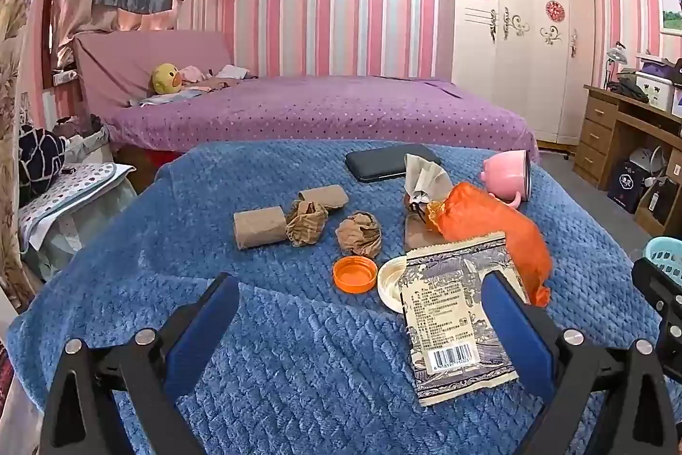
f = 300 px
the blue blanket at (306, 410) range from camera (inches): 6.0
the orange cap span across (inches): 1.6
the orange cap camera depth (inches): 10.8
